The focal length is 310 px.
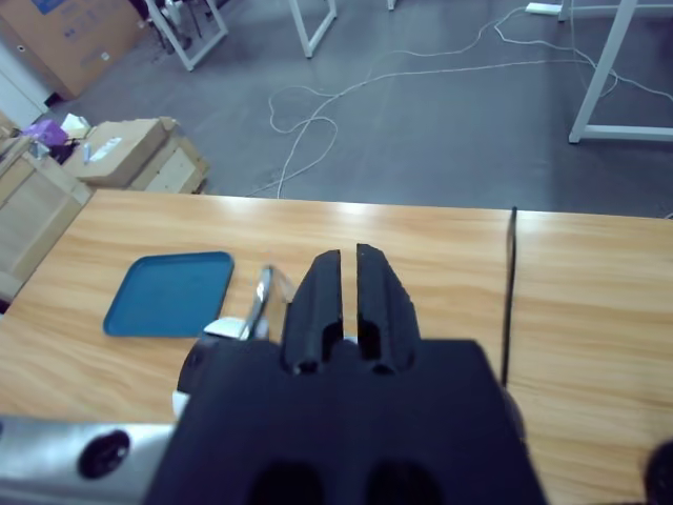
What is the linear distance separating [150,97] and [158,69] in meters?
0.585

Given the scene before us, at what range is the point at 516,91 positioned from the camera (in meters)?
1.806

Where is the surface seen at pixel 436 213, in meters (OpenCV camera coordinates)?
(0.161, -0.096, 0.549)

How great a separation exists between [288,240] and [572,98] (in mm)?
1931

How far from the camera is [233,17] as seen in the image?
3.591 metres

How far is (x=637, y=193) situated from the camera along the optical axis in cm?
130.4

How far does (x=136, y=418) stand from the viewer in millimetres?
482

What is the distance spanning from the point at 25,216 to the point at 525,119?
85.14 inches

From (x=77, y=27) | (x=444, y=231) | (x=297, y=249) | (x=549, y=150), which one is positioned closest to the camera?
(x=444, y=231)

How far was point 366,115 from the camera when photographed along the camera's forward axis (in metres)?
2.028

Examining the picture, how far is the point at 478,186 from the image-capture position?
4.981ft

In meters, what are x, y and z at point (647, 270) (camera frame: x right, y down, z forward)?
(0.413, 0.005, 0.418)

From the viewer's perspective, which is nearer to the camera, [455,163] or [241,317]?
[241,317]

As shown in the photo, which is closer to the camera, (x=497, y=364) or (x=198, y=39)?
(x=497, y=364)

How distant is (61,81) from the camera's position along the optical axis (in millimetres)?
3446

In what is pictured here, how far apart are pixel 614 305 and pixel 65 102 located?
5.217m

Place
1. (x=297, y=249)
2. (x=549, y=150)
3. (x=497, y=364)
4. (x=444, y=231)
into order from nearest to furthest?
1. (x=497, y=364)
2. (x=444, y=231)
3. (x=297, y=249)
4. (x=549, y=150)

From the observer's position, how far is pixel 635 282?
0.415 metres

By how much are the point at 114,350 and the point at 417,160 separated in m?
1.585

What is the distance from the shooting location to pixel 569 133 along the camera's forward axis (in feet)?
5.110

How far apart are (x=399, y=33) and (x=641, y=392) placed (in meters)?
2.953

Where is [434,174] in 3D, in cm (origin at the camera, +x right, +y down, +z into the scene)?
(46.5, -48.6, 162.4)

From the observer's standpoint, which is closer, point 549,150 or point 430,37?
point 549,150
